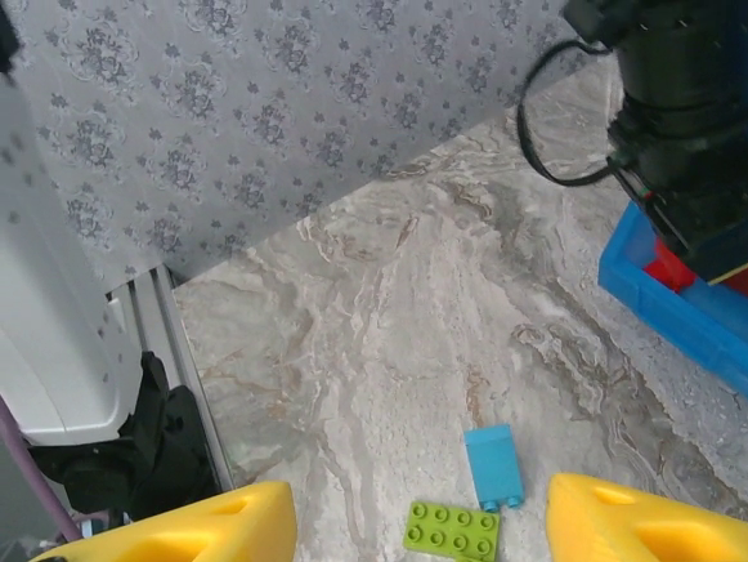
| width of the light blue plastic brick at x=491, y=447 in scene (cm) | 3.1 |
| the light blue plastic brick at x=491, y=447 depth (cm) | 33.8 |
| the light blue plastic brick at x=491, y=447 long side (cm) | 5.3 |
